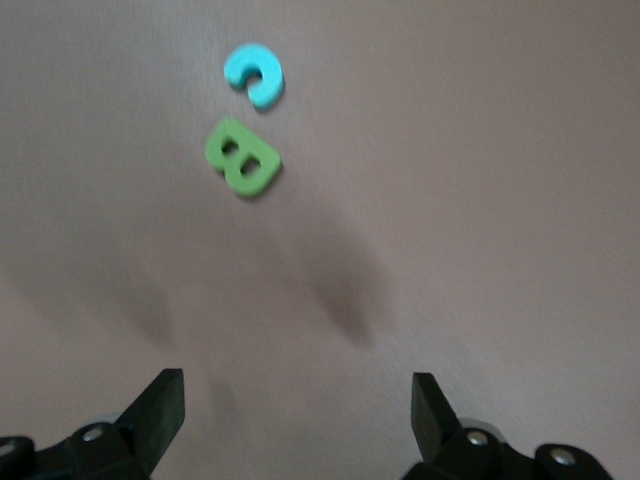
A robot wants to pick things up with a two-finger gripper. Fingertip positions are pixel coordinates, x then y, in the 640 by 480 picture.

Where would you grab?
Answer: [[182, 149], [305, 170]]

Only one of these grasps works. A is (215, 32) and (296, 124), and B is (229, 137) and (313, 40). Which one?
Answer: A

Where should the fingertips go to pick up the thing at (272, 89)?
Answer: [[204, 90], [304, 65]]

